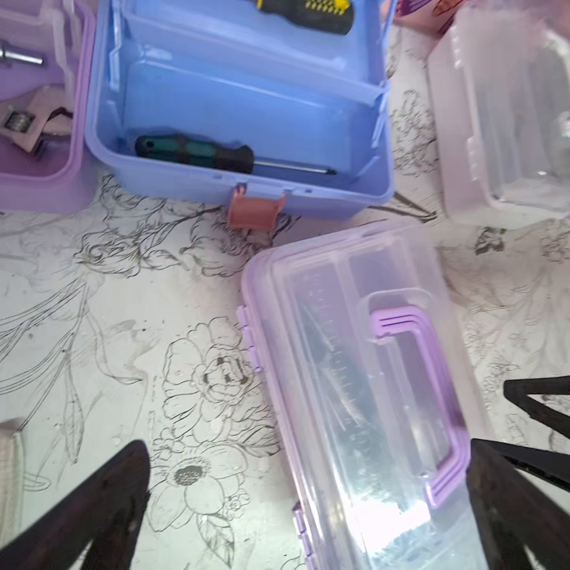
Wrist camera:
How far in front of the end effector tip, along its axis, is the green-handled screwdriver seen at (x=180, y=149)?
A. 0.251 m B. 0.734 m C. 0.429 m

A

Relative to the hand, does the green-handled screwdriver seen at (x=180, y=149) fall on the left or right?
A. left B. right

A

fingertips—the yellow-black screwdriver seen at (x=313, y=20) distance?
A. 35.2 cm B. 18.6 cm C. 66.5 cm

A

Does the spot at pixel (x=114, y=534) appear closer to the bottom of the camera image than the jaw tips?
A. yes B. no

A

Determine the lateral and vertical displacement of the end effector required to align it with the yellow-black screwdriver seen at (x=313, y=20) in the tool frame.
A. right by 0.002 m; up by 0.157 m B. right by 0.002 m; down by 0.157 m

A

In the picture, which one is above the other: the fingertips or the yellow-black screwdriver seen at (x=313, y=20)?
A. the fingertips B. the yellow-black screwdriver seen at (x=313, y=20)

B

